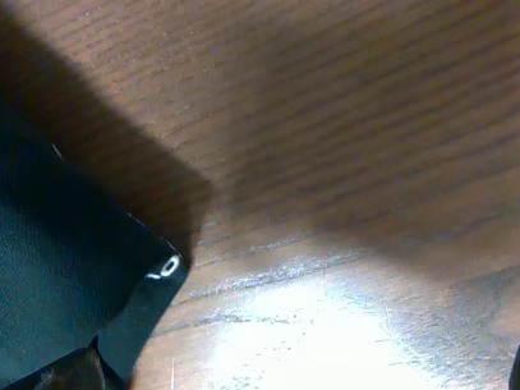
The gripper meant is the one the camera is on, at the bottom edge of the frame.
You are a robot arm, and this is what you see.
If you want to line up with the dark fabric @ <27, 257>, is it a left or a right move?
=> left
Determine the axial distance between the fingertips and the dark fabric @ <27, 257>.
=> 1.5 inches
